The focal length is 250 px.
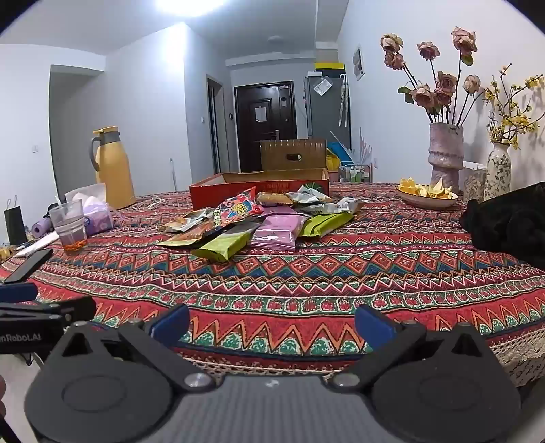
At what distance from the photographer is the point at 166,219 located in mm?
582

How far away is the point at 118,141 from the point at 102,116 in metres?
3.048

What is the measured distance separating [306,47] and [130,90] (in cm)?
306.6

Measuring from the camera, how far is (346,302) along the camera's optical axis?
0.247 meters

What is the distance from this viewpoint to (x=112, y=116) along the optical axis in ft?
8.688

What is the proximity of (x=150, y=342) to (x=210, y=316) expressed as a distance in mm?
177

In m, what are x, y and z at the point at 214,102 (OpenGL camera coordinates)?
(-1.007, 2.426, -3.731)

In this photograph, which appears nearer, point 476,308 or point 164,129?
point 476,308

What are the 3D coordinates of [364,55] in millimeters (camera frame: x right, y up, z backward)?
(813, 1713, -1690)

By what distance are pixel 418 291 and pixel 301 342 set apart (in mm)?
148

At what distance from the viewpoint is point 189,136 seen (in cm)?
280.4

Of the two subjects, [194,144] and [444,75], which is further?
[194,144]

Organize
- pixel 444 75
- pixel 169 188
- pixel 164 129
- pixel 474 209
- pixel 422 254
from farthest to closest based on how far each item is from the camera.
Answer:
pixel 169 188 > pixel 164 129 > pixel 444 75 > pixel 474 209 > pixel 422 254

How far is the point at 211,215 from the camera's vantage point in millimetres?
533

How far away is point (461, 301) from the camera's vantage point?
0.216 m

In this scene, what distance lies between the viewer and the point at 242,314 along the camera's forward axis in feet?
0.788

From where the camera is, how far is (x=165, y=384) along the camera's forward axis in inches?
1.94

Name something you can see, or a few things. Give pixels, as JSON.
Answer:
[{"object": "open red cardboard box", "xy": [259, 185]}]
